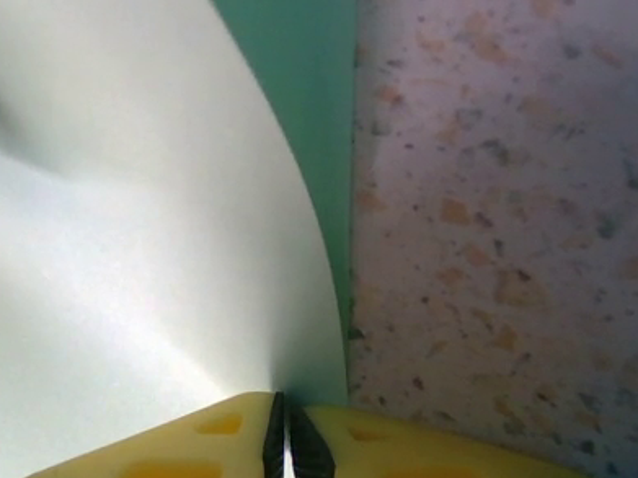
distance camera the surface at column 258, row 222
A. 8 cm
B. 14 cm
A
distance camera the surface at column 131, row 323
A. 7 cm
B. 11 cm
C. 17 cm
D. 4 cm
B
distance camera the surface at column 516, row 429
A. 2 cm
B. 7 cm
C. 1 cm
D. 3 cm
B
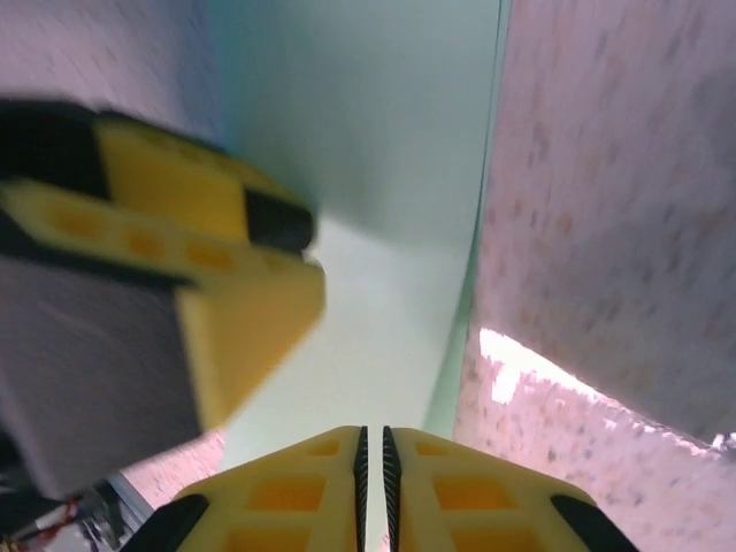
distance camera the surface at column 324, row 468
A. 11 cm
B. 7 cm
C. 16 cm
D. 5 cm
B
distance camera the surface at column 307, row 246
A. 14 cm
B. 8 cm
A
distance camera the surface at column 464, row 336
A. 8 cm
B. 17 cm
C. 6 cm
D. 12 cm
D
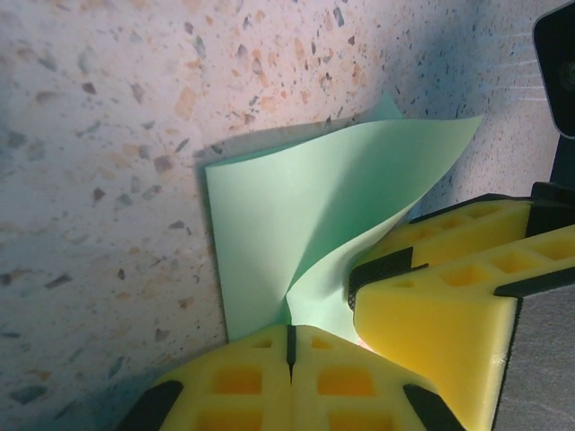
distance camera the surface at column 349, row 250
A. 11 cm
B. 5 cm
C. 22 cm
A
distance camera the surface at column 162, row 312
A. 4 cm
B. 20 cm
C. 7 cm
D. 12 cm
C
distance camera the surface at column 486, row 77
A. 39 cm
B. 8 cm
C. 18 cm
D. 4 cm
C
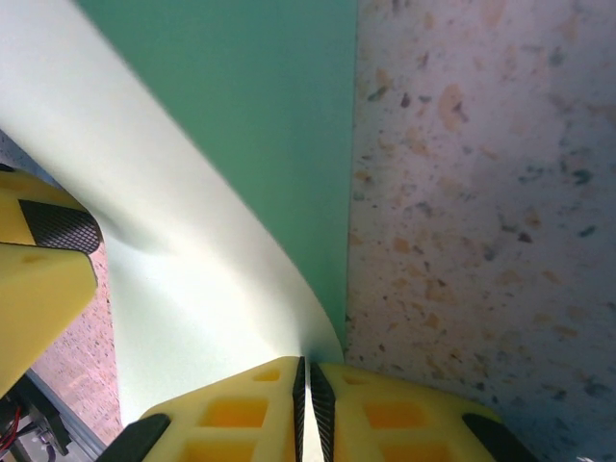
distance camera the surface at column 138, row 409
A. 73 cm
B. 9 cm
C. 18 cm
D. 37 cm
C
distance camera the surface at column 131, row 199
A. 6 cm
B. 11 cm
B
distance camera the surface at column 132, row 218
A. 11 cm
B. 5 cm
C. 23 cm
A
